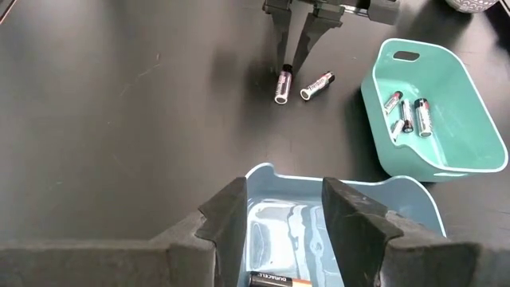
> Measure the straight-line distance from the teal tray near x=463, y=151 to the blue tray near x=288, y=245. In centimeters, please. A rough figure will do. Tell me briefly.
Roughly 21 cm in a straight line.
> Estimate the distance from the camera to the dark battery near x=285, y=74. In centimeters, please. A rough figure will do. Tell me briefly.
The dark battery near x=285, y=74 sits about 30 cm away.
> What's the teal tray near x=463, y=151's width? In centimeters, please. A rough figure will do. Tell me briefly.
I'd estimate 11 cm.
